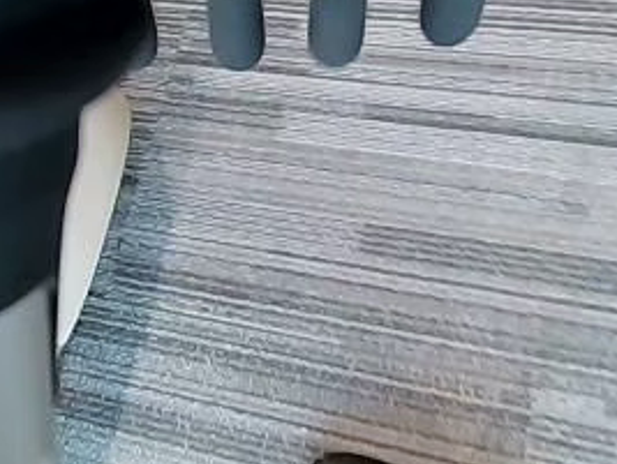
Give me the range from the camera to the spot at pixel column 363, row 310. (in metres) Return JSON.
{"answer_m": 0.634}
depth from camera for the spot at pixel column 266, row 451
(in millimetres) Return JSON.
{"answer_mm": 617}
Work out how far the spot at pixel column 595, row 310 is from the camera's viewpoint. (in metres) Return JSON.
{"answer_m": 0.615}
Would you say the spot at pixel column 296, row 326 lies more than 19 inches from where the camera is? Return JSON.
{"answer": true}
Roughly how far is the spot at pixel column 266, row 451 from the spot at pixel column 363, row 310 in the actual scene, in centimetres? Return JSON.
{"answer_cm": 14.3}
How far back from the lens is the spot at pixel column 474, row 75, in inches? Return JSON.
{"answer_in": 26.7}
